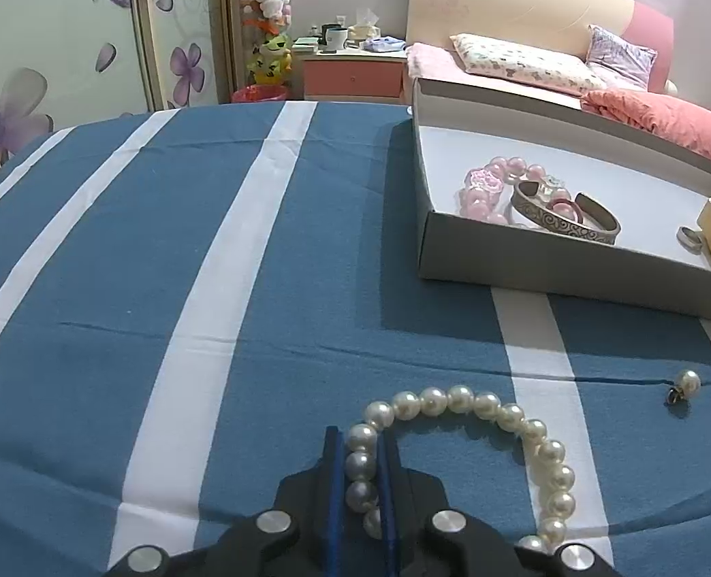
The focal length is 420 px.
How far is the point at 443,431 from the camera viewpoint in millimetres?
129

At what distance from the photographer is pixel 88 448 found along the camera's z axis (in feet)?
0.384

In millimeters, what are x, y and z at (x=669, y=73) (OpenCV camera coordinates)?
(1767, -1315, 1662)

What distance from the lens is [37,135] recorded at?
71.3cm

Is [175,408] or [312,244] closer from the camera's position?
[175,408]

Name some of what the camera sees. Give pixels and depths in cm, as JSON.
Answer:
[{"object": "pink bedside cabinet", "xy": [355, 75], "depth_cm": 167.5}, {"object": "lilac cushion", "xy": [621, 55], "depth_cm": 155.9}, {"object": "white patterned pillow", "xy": [526, 64], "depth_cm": 146.1}]

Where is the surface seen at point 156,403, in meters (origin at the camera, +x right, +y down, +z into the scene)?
(-0.070, 0.039, 0.132)

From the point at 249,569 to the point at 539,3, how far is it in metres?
2.290

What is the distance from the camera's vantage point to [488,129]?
308 mm

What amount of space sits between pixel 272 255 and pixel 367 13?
2038 millimetres

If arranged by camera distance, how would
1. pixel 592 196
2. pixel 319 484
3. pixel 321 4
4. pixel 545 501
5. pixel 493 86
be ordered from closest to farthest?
pixel 319 484
pixel 545 501
pixel 592 196
pixel 493 86
pixel 321 4

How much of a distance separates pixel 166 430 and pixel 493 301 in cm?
13.9

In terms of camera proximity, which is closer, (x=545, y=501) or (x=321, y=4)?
(x=545, y=501)

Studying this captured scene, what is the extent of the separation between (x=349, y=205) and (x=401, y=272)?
2.28 inches

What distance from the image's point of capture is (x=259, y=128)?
301 mm

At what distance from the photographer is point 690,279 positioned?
0.155 meters

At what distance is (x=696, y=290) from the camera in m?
0.159

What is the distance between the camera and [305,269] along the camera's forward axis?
0.184 metres
